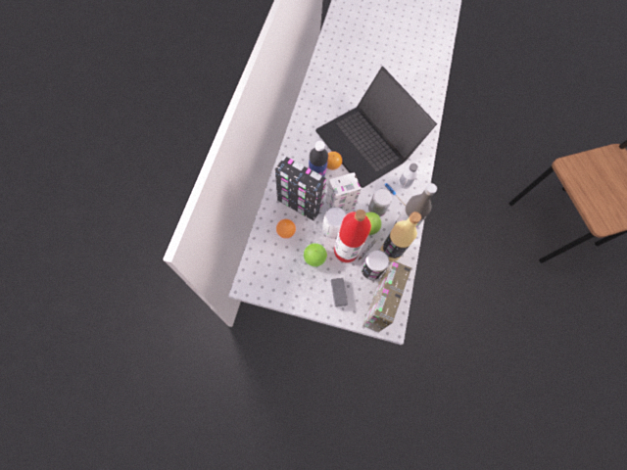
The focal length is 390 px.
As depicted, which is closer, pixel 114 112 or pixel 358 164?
pixel 358 164

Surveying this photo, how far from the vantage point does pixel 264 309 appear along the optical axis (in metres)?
2.09

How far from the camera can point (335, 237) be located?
54.76 inches

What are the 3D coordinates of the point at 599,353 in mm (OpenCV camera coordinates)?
(1521, 634, 2096)

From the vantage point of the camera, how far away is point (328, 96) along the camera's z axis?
5.357ft

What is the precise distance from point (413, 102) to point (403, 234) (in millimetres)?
540

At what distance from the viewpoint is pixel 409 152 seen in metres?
1.49

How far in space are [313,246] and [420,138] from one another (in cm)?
57.1

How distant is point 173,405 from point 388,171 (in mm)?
1489

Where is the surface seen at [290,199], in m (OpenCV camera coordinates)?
(-0.080, -0.124, 1.369)

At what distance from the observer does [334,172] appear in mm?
1500

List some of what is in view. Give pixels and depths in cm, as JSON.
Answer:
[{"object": "box", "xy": [387, 297], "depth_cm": 112.8}, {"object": "jar", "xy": [380, 202], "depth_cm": 135.2}, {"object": "bottle", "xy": [318, 159], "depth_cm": 133.8}]

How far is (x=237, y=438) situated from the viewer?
1.86 metres

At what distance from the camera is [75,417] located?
73.22 inches

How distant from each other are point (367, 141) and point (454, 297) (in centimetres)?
110.0

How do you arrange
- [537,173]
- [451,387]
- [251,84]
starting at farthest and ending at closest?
[537,173] > [451,387] > [251,84]

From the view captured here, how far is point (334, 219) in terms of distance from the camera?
130.7 cm

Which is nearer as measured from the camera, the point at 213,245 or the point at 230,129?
the point at 230,129
